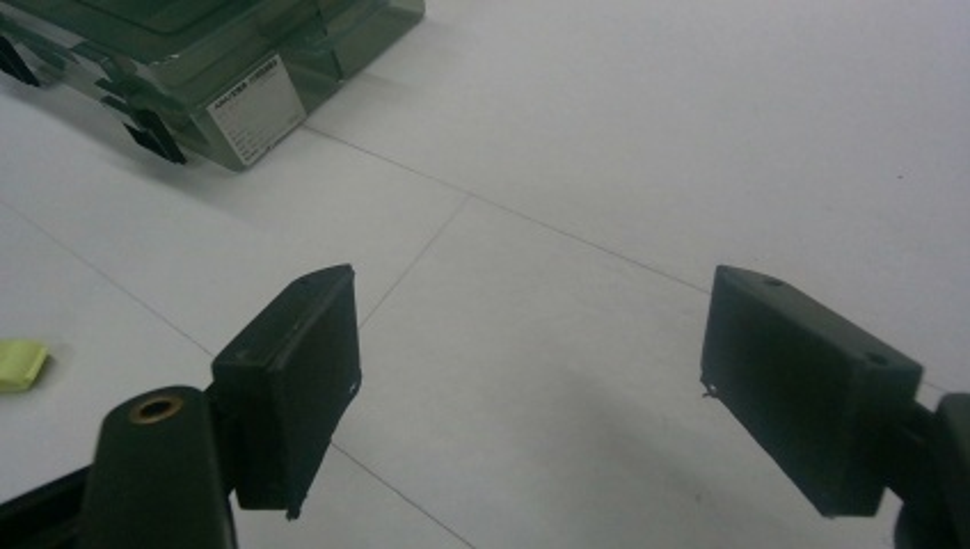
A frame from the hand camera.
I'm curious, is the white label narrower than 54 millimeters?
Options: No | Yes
Yes
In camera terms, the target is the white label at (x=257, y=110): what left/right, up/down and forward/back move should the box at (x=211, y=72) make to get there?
Right 8 millimeters, down 8 millimeters, forward 17 millimeters.
